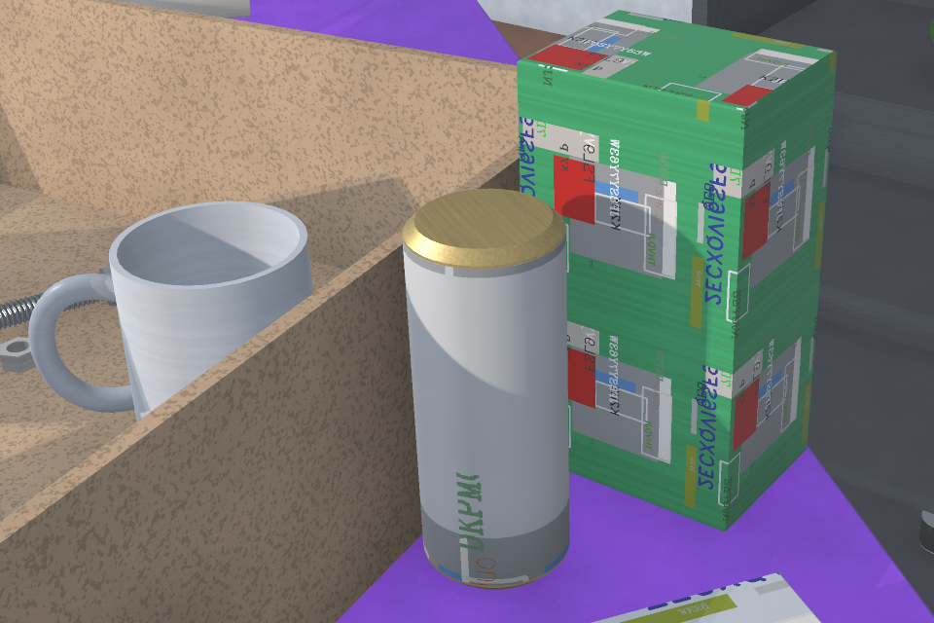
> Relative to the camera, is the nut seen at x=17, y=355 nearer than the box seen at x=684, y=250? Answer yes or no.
no
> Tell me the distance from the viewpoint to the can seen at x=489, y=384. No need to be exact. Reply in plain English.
The camera is 50 cm from the can seen at x=489, y=384.
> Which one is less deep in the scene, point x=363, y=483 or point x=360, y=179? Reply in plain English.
The closer one is point x=363, y=483.
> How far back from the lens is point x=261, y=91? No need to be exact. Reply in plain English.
Roughly 74 cm.
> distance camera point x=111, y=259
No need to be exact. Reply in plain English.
I'd say 59 cm.
